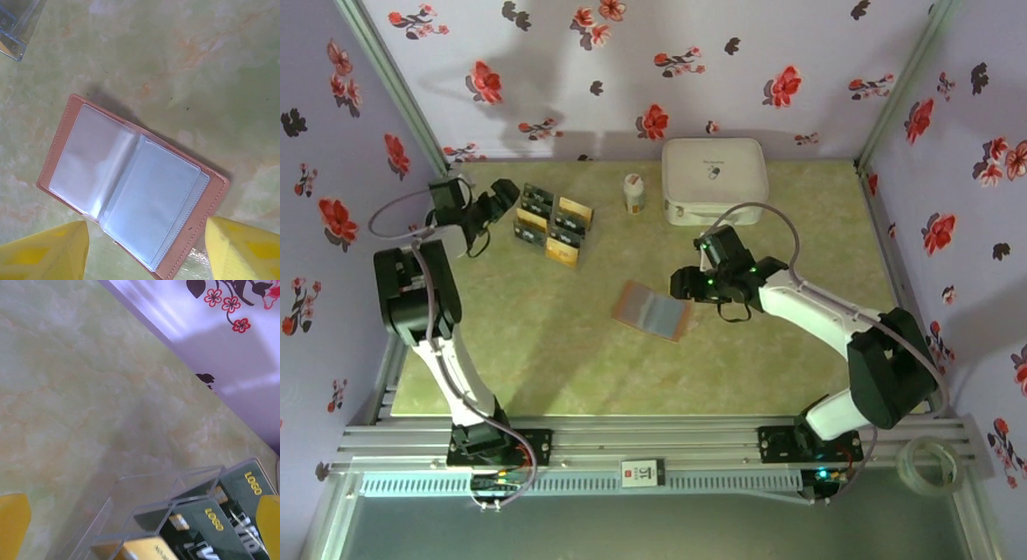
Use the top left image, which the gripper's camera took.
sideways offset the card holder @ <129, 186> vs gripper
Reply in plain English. The lateral shift required before the jaws line up with the card holder @ <129, 186> is 1.3 cm to the left.
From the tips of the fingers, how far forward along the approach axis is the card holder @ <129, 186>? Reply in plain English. Projected onto the approach axis, the distance from the fingertips to the card holder @ <129, 186> comes to 9.8 cm.
